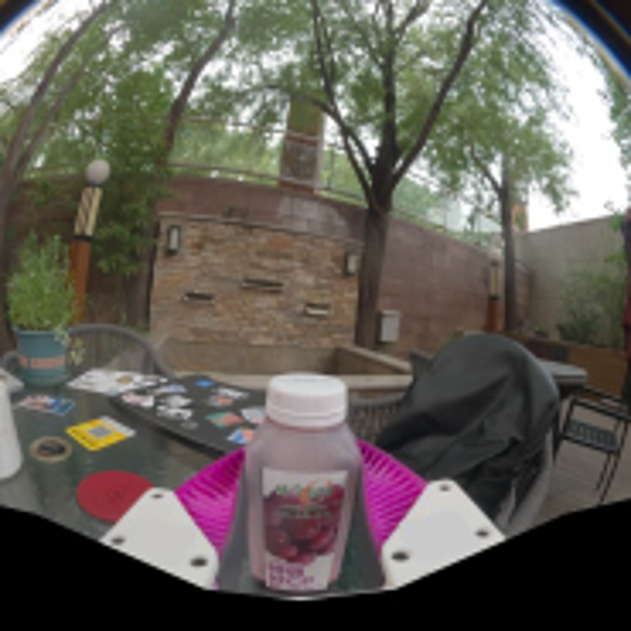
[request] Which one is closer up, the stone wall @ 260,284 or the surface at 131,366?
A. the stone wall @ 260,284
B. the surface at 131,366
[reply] B. the surface at 131,366
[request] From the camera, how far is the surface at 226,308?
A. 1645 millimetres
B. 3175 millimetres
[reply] B. 3175 millimetres
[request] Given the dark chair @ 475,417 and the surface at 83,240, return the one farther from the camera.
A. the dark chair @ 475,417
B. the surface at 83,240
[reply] B. the surface at 83,240
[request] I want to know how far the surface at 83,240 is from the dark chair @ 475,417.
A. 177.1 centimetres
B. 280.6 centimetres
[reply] B. 280.6 centimetres
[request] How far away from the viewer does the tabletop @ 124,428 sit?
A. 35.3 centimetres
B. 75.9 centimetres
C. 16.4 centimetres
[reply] A. 35.3 centimetres
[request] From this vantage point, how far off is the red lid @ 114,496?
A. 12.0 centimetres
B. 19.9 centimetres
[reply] B. 19.9 centimetres
